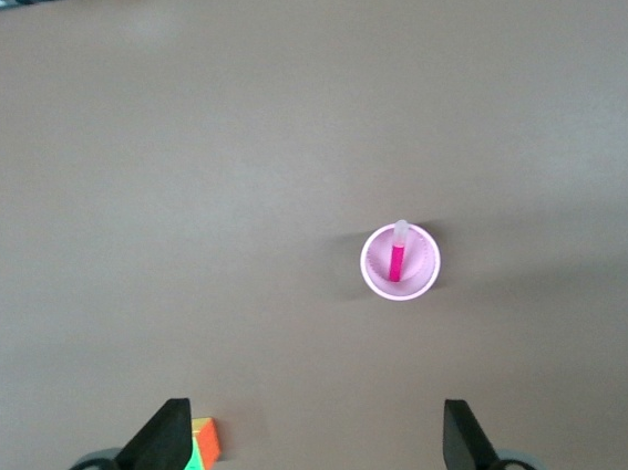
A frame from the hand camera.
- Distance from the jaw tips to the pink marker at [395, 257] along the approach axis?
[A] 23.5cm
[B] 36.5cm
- [B]
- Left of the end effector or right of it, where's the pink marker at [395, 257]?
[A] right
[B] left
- [A]
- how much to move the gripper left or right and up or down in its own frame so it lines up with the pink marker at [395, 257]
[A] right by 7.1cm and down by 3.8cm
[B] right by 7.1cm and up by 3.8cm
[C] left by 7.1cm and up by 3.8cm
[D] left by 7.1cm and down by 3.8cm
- [B]
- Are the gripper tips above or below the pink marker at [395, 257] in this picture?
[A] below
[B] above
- [A]
